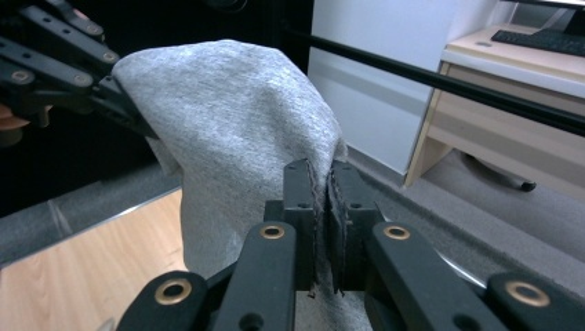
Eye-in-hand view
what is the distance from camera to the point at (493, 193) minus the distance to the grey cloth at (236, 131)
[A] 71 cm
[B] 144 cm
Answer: B
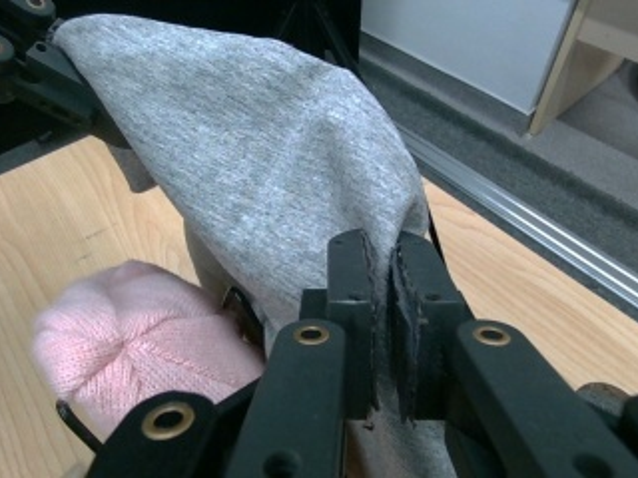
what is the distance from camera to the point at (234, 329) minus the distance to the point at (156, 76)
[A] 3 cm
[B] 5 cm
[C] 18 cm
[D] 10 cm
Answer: B
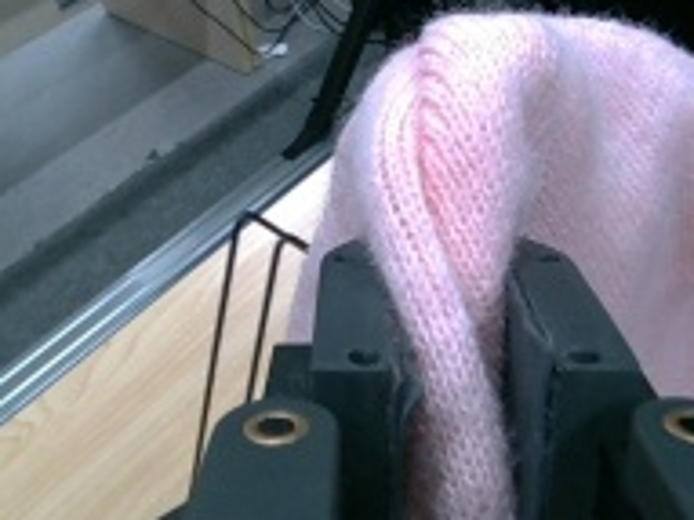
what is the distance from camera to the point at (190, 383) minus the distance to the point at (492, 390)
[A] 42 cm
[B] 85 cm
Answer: A
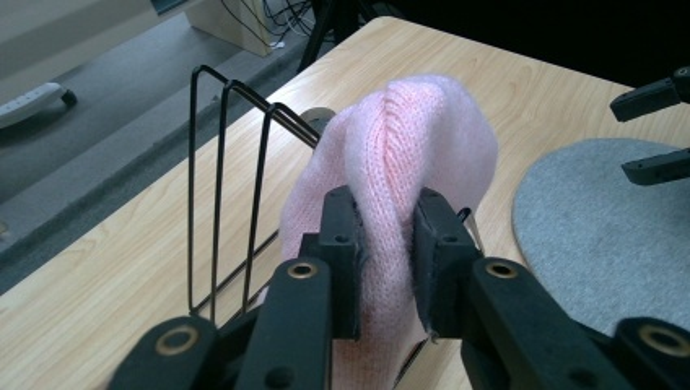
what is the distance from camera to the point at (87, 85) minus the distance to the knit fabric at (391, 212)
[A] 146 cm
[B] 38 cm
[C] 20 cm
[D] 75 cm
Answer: A
